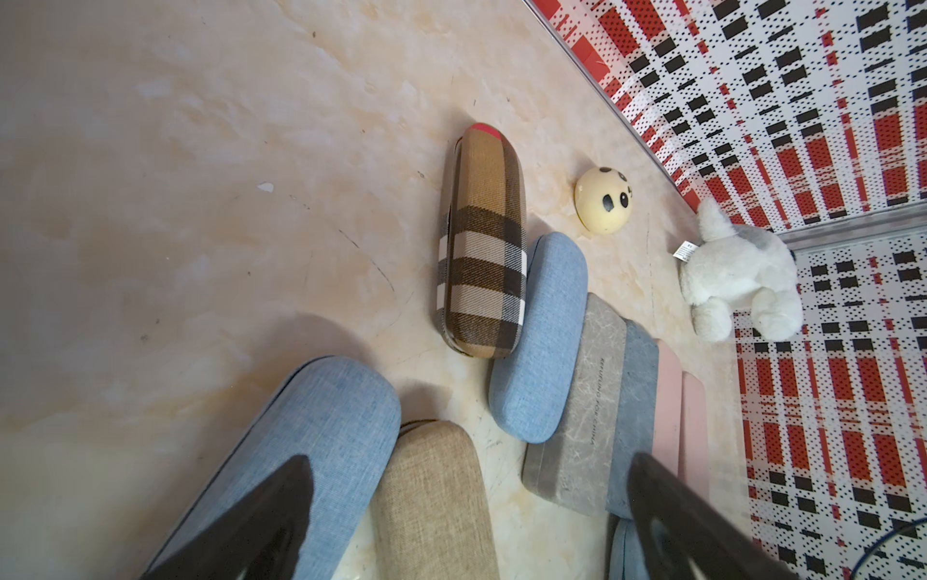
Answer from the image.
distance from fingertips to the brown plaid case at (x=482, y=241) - 0.14 meters.
